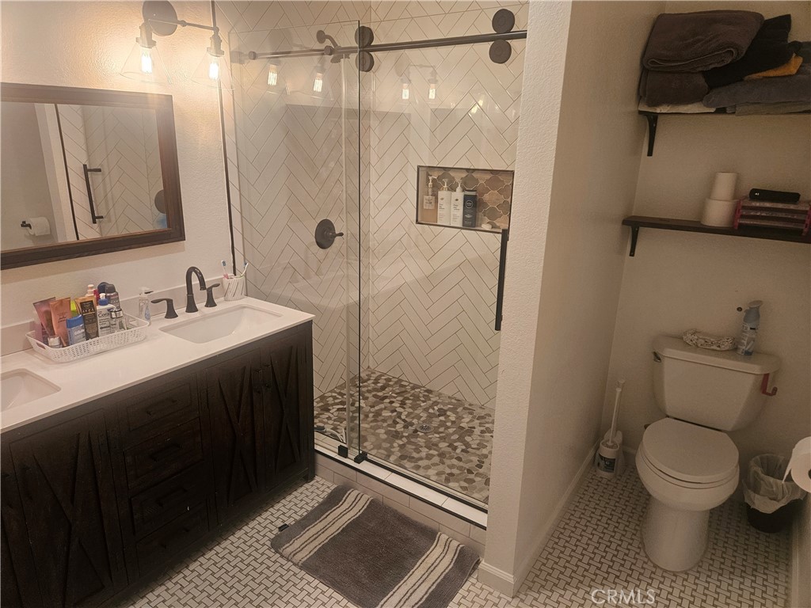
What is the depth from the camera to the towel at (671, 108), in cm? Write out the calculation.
Edge pixels: (637, 108), (714, 108)
True size parallel to the image plane ≈ 32.2 cm
Apparent size = 714 - 637 = 77 px
Focal length ≈ 540 px
Distance from the camera = focal length × true size / apparent size = 540 × 32.2 / 77 = 225.8 cm
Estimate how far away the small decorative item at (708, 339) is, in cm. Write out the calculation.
Edge pixels: (682, 336), (735, 346)
True size parallel to the image plane ≈ 24.4 cm
Apparent size = √((735 - 682)² + (346 - 336)²) = 54 px
Distance from the camera = focal length × true size / apparent size = 540 × 24.4 / 54 = 244.0 cm
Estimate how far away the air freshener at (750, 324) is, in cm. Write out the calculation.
Edge pixels: (754, 300), (745, 355)
True size parallel to the image plane ≈ 24.5 cm
Apparent size = √((754 - 745)² + (355 - 300)²) = 56 px
Distance from the camera = focal length × true size / apparent size = 540 × 24.5 / 56 = 236.2 cm
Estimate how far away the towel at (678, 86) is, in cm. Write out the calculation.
Edge pixels: (639, 88), (708, 91)
True size parallel to the image plane ≈ 28.8 cm
Apparent size = √((708 - 639)² + (91 - 88)²) = 69 px
Distance from the camera = focal length × true size / apparent size = 540 × 28.8 / 69 = 225.4 cm
